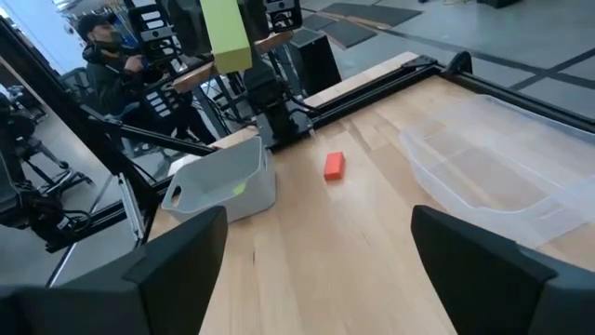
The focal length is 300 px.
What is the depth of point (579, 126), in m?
0.406
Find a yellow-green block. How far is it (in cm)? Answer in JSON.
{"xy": [230, 43], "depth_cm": 24.3}
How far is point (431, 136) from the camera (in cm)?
51.9
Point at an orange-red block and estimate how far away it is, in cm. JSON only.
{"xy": [336, 158], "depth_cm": 55.0}
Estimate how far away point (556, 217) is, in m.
0.302
